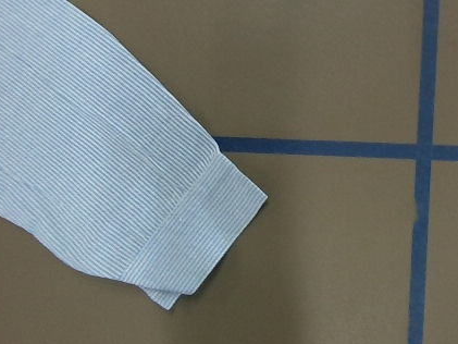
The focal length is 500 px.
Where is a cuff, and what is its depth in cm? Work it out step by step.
Location: (193, 238)
Endpoints: (153, 288), (243, 175)
Span in pixels = sqrt((243 - 153)^2 + (288 - 175)^2) = 144 px
Actual span: about 9.4 cm
Distance from the camera = focal length * actual span / span in pixels = 500 * 9.4 / 144 = 32.6 cm
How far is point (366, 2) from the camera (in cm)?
32.1
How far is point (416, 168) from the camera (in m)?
0.32
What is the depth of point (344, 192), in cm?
32.7
